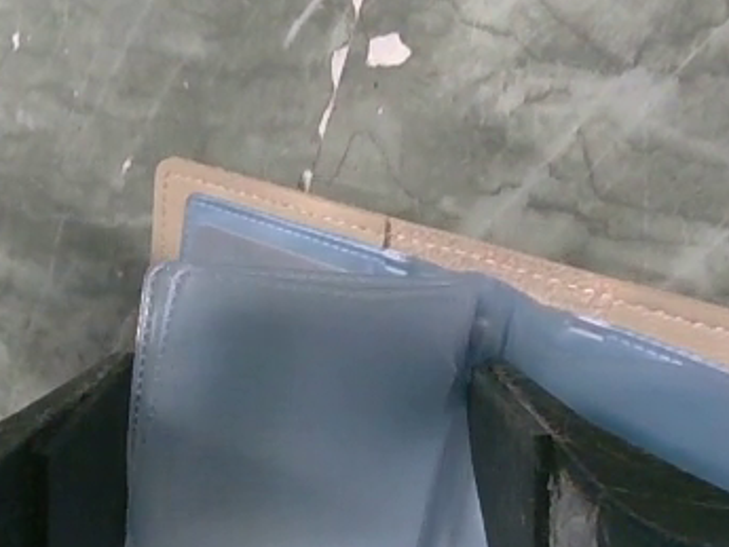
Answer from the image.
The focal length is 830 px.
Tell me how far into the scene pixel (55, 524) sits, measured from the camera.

102 mm

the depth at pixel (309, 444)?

150 mm

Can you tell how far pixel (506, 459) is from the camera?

122 mm

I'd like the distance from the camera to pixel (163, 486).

141 mm

